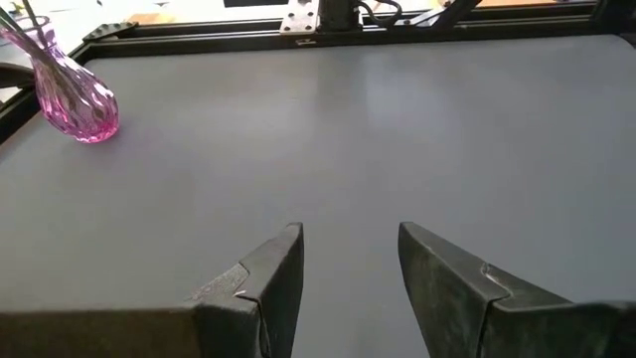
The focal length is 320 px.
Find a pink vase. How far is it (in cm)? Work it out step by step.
Position in the image: (78, 103)
Edge pixels: (38, 98), (78, 64)
Size in pixels = √((78 − 38)² + (98 − 64)²) = 52 px
True size ≈ 4.7 cm
Depth = focal length × true size ÷ size in pixels = 320 × 4.7 ÷ 52 = 28.9 cm
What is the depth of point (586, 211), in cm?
23.5
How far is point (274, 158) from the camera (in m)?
0.296
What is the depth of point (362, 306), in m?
0.197
